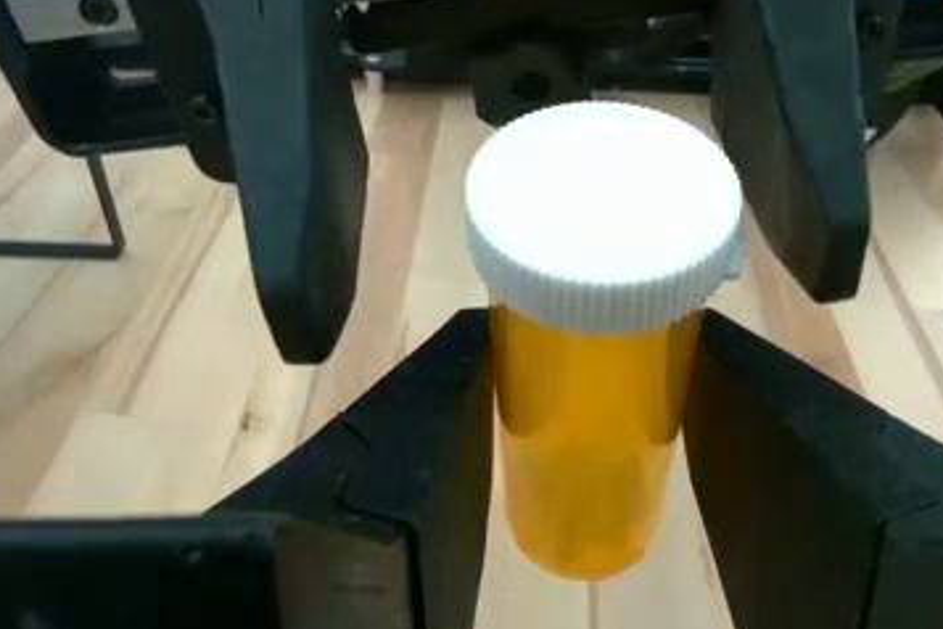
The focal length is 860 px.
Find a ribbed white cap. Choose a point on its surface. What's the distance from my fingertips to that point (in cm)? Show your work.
Where the fingertips would meet: pixel (584, 350), depth ≈ 11.0 cm
Ribbed white cap: pixel (606, 196), depth ≈ 8.2 cm
Ahead = object depth − fingertip depth = 8.2 − 11.0 = -2.8 cm
Right of the fingertips ≈ 0.0 cm
Down from the fingertips ≈ -1.9 cm
Distance = √(ahead² + right² + down²) = √((-2.8)² + 0.0² + (-1.9)²) = 3.4 cm
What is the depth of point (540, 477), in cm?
9.8
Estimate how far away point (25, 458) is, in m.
0.355
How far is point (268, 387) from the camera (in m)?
0.393
